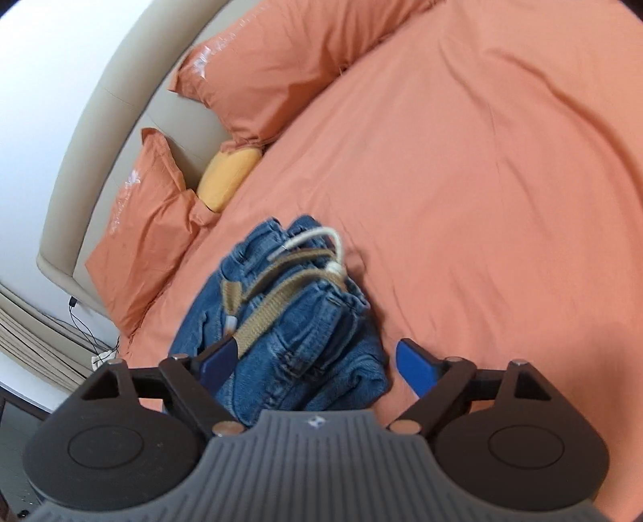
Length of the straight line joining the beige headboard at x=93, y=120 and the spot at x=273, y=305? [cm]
~107.6 cm
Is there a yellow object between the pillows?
Yes, there is.
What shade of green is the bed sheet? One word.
Orange
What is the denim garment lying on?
The denim garment is lying on the bed.
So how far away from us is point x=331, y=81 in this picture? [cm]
~60.0 cm
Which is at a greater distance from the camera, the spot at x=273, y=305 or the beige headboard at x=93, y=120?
The beige headboard
